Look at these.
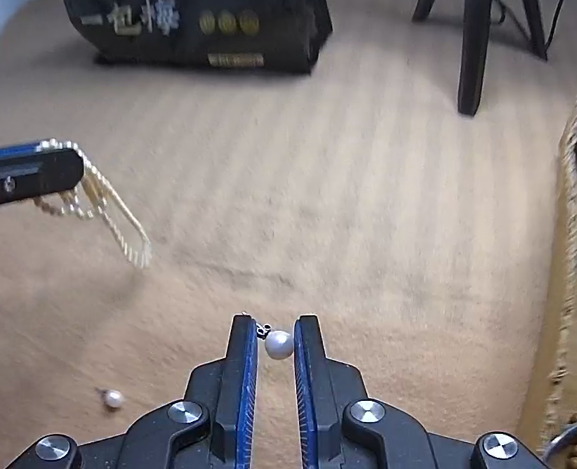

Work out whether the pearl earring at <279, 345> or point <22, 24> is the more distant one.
The farther one is point <22, 24>.
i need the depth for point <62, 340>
0.215 m or so.
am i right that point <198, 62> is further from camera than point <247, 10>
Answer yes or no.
yes
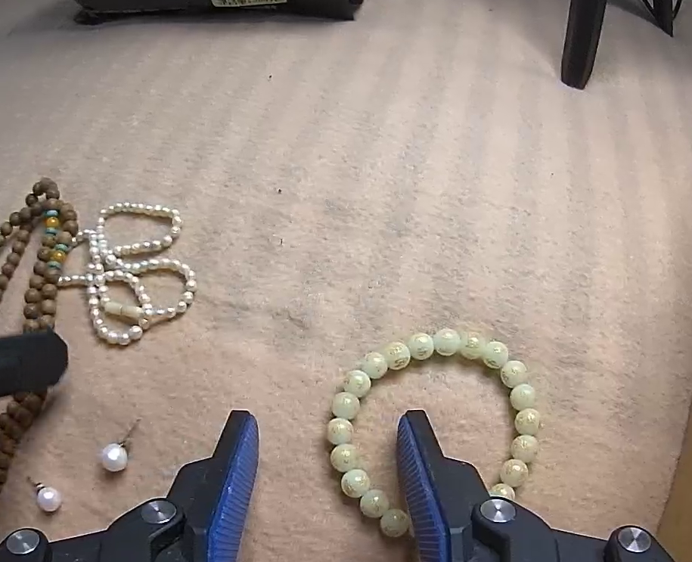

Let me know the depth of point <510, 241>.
I'd estimate 0.151 m.
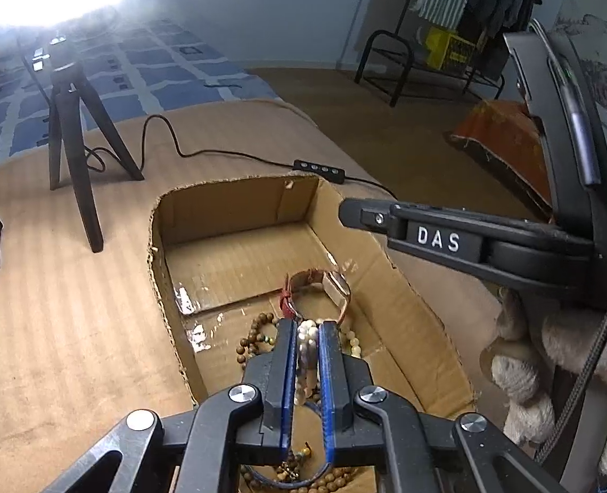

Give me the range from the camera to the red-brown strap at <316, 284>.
Looks like 0.304 m.
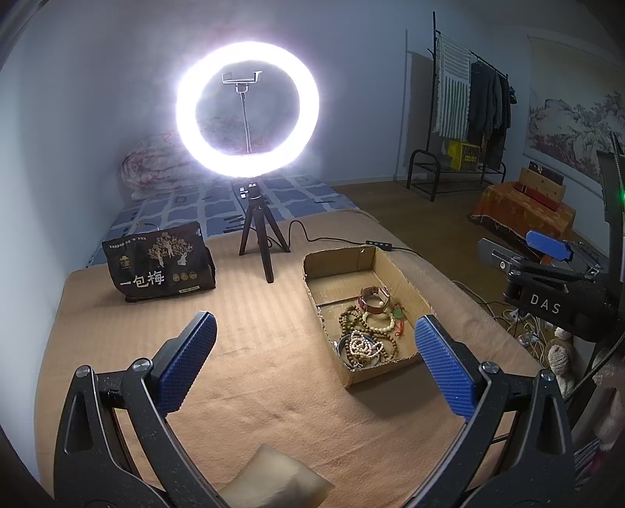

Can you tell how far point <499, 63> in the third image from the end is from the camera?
Roughly 0.198 m.
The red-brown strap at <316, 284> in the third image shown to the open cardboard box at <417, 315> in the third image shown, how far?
Straight line: 0.100 m.
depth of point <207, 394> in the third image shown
The depth is 0.211 m.
